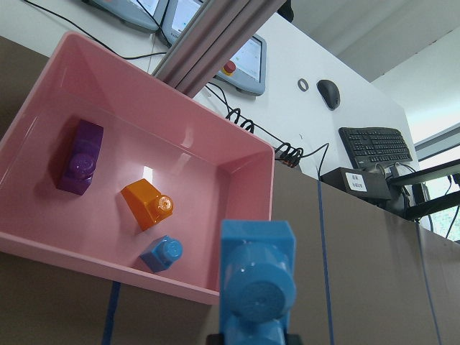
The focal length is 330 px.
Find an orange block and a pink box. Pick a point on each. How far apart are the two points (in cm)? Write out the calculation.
Orange block: pixel (151, 206), depth ≈ 42.1 cm
Pink box: pixel (163, 139), depth ≈ 52.7 cm
Gap in the image plane ≈ 9.5 cm
Depth gap = 52.7 - 42.1 = 10.6 cm
Distance = √(gap in the image plane² + depth gap²) = √(9.5² + 10.6²) = 14.2 cm
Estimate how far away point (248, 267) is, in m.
0.127
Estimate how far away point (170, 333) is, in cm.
42.6
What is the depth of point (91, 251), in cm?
40.3
